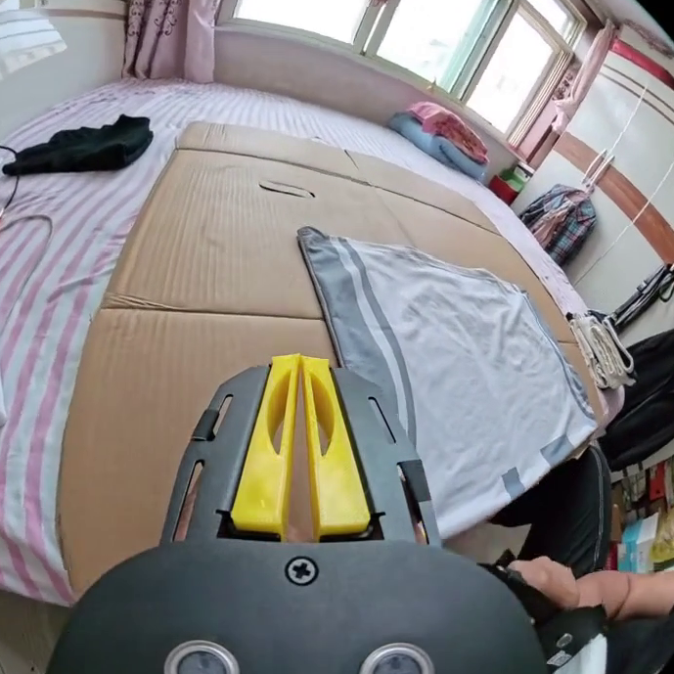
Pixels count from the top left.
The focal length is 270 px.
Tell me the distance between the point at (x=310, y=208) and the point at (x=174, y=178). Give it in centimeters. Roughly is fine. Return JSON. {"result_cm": 30}
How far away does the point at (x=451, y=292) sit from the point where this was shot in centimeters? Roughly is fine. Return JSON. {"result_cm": 55}
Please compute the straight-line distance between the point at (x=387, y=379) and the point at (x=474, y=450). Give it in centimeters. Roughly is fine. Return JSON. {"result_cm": 17}
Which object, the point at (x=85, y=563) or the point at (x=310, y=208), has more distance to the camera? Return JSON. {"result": "point at (x=310, y=208)"}
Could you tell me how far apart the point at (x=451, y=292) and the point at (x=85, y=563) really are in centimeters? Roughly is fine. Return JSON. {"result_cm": 68}
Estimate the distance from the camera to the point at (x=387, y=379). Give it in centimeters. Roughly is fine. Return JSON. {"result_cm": 34}
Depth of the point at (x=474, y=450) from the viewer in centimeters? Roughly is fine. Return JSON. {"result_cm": 35}
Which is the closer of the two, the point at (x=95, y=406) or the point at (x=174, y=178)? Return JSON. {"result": "point at (x=95, y=406)"}
